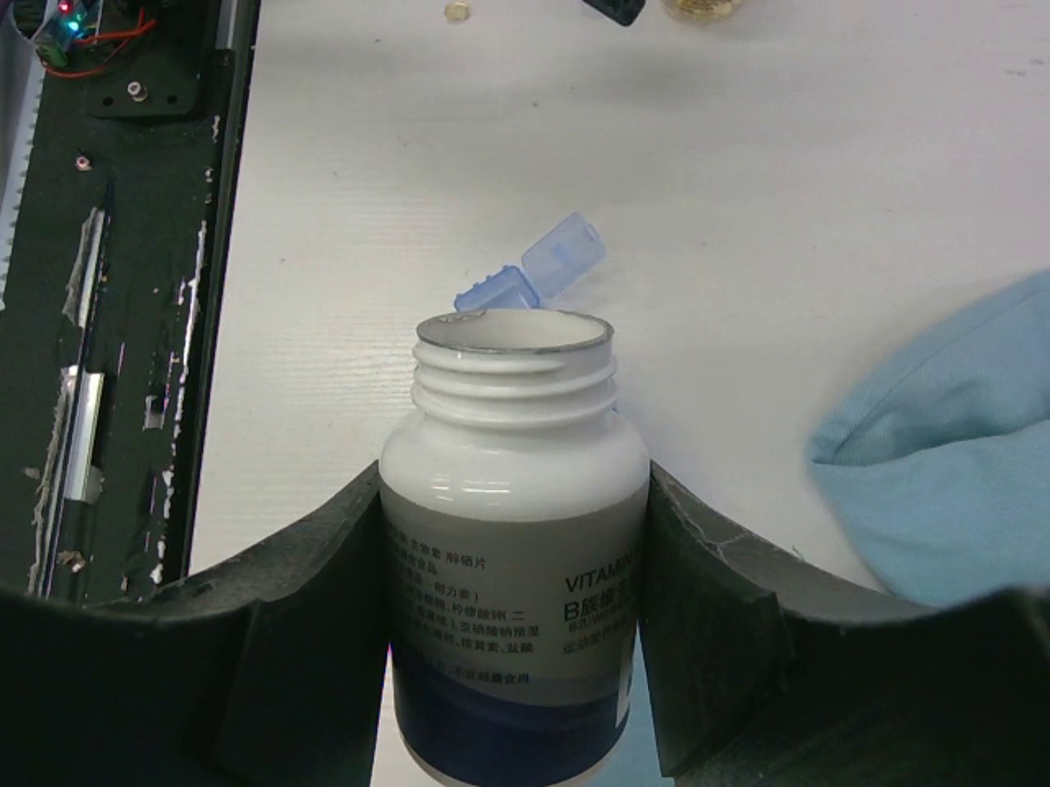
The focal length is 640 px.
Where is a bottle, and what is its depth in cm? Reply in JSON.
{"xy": [515, 476], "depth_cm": 9.8}
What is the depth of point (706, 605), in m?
0.085
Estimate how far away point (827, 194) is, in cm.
34.6
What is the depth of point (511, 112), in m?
0.369
